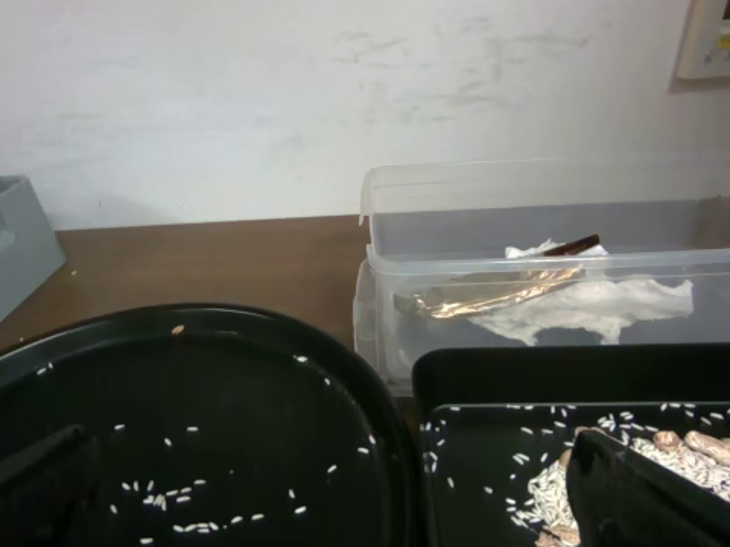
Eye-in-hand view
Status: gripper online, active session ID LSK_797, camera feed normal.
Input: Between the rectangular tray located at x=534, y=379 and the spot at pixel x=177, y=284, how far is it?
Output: Approximately 13.7 inches
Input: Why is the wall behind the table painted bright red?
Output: The wall isn't red; it is white with some grey marks.
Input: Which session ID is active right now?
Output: The active session ID is LSK_797.
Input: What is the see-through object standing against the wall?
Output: A clear plastic container
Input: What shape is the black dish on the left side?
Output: It is round.
